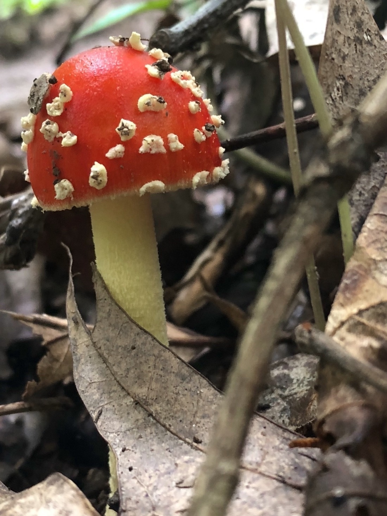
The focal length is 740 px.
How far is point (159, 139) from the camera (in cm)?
13.5
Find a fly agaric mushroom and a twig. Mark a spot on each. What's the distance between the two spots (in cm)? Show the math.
Fly agaric mushroom: at (119, 156), depth ≈ 13.5 cm
Twig: at (222, 250), depth ≈ 21.3 cm
Gap in the image plane ≈ 2.7 cm
Depth gap = 21.3 − 13.5 = 7.8 cm
Straight-line distance = √(gap in the image plane² + depth gap²) = √(2.7² + 7.8²) = 8.3 cm
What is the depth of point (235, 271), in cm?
21.5
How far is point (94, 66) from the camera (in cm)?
13.9
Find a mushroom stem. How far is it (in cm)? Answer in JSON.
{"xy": [130, 259], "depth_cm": 15.3}
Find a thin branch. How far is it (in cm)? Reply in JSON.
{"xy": [268, 133], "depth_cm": 16.4}
